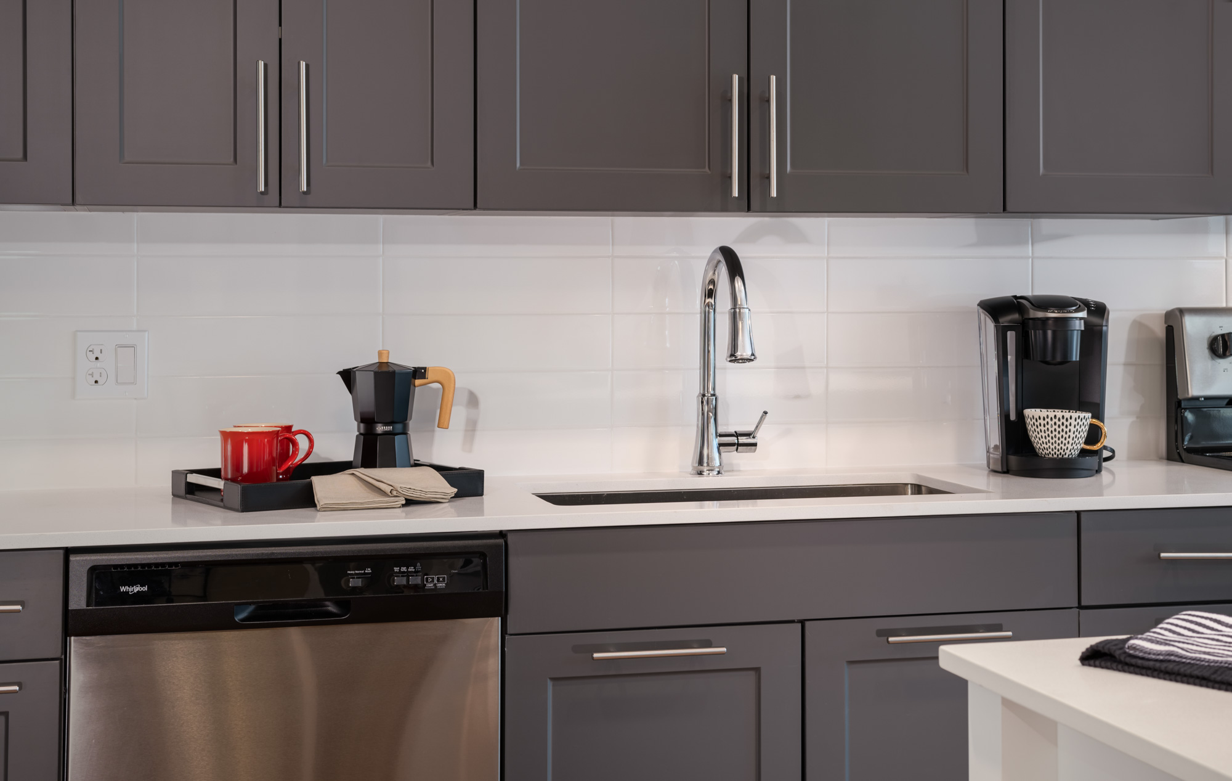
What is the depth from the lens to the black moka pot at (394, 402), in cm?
184.6
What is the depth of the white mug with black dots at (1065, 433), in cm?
199.1
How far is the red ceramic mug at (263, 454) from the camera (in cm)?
174.7
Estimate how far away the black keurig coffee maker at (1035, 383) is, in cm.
206.8
